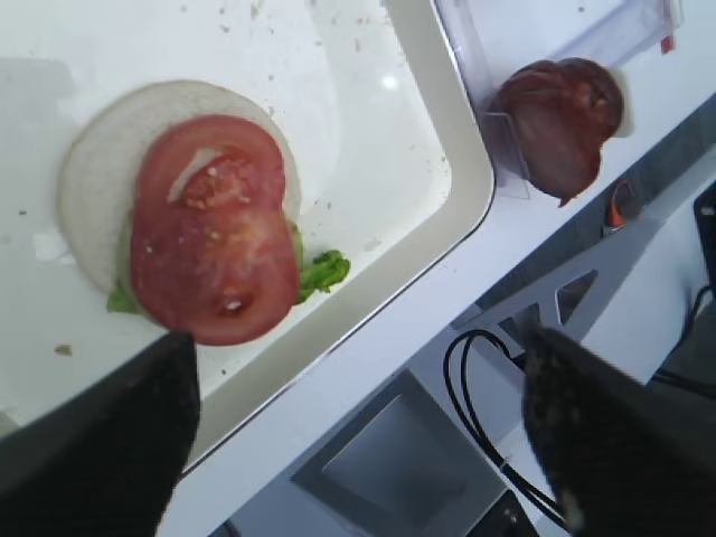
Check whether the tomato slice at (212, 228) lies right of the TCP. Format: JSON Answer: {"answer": false}
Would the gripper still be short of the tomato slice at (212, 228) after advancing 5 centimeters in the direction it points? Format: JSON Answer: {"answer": true}
